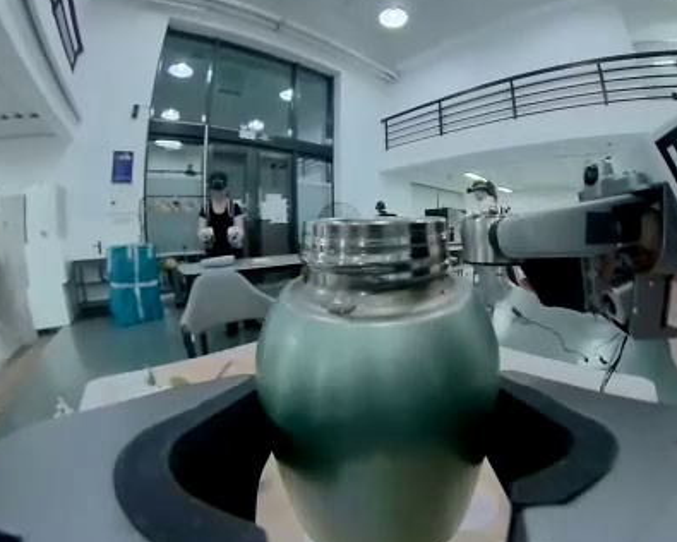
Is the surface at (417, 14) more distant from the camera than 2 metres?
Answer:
Yes
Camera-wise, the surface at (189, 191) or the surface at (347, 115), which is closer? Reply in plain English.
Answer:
the surface at (189, 191)
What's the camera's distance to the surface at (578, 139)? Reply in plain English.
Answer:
Depth: 2.64 metres.
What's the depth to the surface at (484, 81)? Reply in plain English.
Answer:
Its depth is about 3.58 metres.
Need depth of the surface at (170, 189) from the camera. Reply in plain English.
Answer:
3.65 metres from the camera.
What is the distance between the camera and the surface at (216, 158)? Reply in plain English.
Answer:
Somewhere near 4.07 metres.
